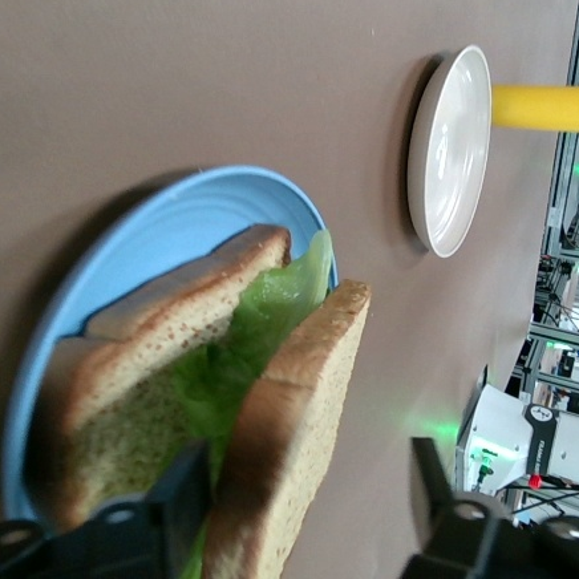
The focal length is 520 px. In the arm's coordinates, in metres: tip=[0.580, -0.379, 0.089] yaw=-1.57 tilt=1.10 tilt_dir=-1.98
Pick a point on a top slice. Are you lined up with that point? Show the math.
Top slice: pixel (292, 434)
Spot straight below the gripper: (307, 458)
Gap right in the image ≈ -0.014 m
Gap up in the image ≈ 0.025 m
Image right, in the arm's axes = (cos(yaw), sin(yaw)) = (cos(-1.57), sin(-1.57)) = (0.001, -1.000)
Image up, in the arm's axes = (-sin(yaw), cos(yaw)) = (1.000, 0.001)
Move = gap right · image right + gap up · image up = -0.014 · (0.001, -1.000) + 0.025 · (1.000, 0.001) = (0.025, 0.014) m
Goal = tip + move = (0.580, -0.379) + (0.025, 0.014) = (0.605, -0.365) m
Distance to move = √(0.025² + 0.014²) = 0.029 m
Lined up (within 0.02 m)? 0.029 ≥ 0.02, so no
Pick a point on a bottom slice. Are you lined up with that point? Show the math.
Bottom slice: pixel (125, 385)
Spot straight below the gripper: (307, 458)
Gap right in the image ≈ -0.010 m
Gap up in the image ≈ 0.011 m
Image right, in the arm's axes = (cos(yaw), sin(yaw)) = (cos(-1.57), sin(-1.57)) = (0.001, -1.000)
Image up, in the arm's axes = (-sin(yaw), cos(yaw)) = (1.000, 0.001)
Move = gap right · image right + gap up · image up = -0.010 · (0.001, -1.000) + 0.011 · (1.000, 0.001) = (0.011, 0.010) m
Goal = tip + move = (0.580, -0.379) + (0.011, 0.010) = (0.591, -0.369) m
Distance to move = √(0.011² + 0.010²) = 0.015 m
Lined up (within 0.02 m)? 0.015 < 0.02, so yes
